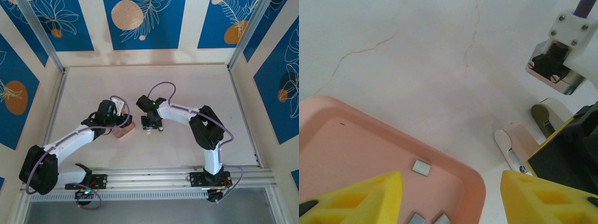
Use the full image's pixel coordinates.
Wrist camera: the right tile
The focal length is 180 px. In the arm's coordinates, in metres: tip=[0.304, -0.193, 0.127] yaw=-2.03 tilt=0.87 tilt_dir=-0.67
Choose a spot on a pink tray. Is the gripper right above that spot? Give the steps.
Pink tray: at (457, 175)
Spot straight below the gripper: (426, 184)
Offset right in the image: about 0.032 m
Offset up in the image: about 0.009 m
Image right, in the arm's axes = (cos(yaw), sin(yaw)) = (cos(-2.03), sin(-2.03)) = (-0.443, -0.896)
Image up, in the arm's axes = (-sin(yaw), cos(yaw)) = (0.896, -0.443)
Move = offset right * image right + offset up * image up = 0.032 * (-0.443, -0.896) + 0.009 * (0.896, -0.443) = (-0.006, -0.033) m
Target = tip + move = (0.304, -0.193) + (-0.006, -0.033) = (0.298, -0.226) m
Distance to move = sqrt((-0.006)^2 + (-0.033)^2) = 0.034 m
Lined up (within 0.02 m)? 0.034 >= 0.02, so no
